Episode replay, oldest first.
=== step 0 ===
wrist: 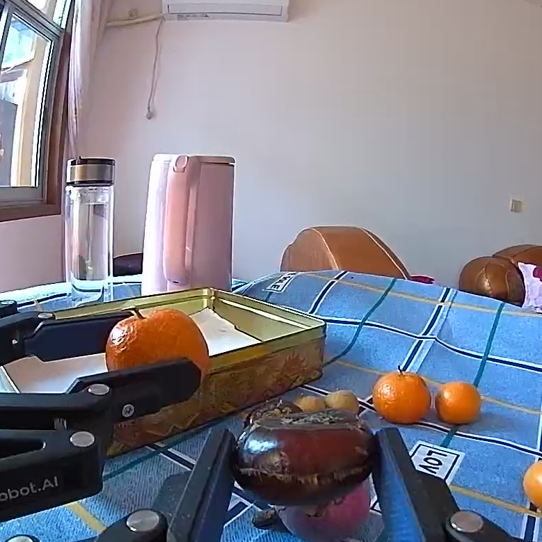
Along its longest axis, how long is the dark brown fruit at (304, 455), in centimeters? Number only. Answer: 3.7
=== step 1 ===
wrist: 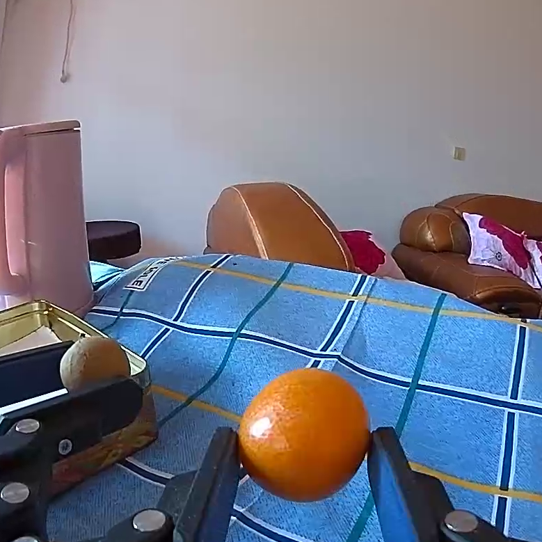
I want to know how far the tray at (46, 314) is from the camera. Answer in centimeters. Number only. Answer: 34.9
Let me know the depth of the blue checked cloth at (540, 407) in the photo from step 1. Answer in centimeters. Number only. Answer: 27.7
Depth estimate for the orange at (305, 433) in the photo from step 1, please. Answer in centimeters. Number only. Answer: 10.6
